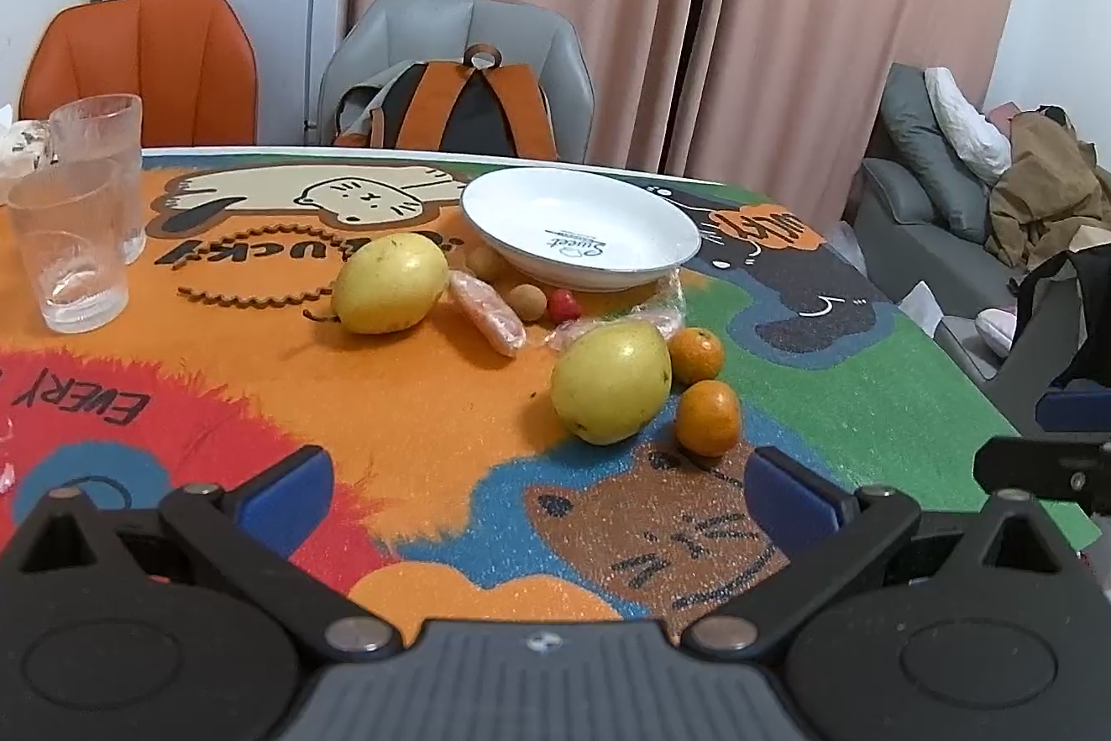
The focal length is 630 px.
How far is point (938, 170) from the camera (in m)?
1.878
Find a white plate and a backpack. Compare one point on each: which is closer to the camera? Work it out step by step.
White plate: pixel (573, 229), depth ~ 57.3 cm
Backpack: pixel (466, 107), depth ~ 95.4 cm
Compare the depths: 57.3 < 95.4
Closer: white plate
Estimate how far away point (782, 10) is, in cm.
170.4
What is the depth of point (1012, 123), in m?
1.843
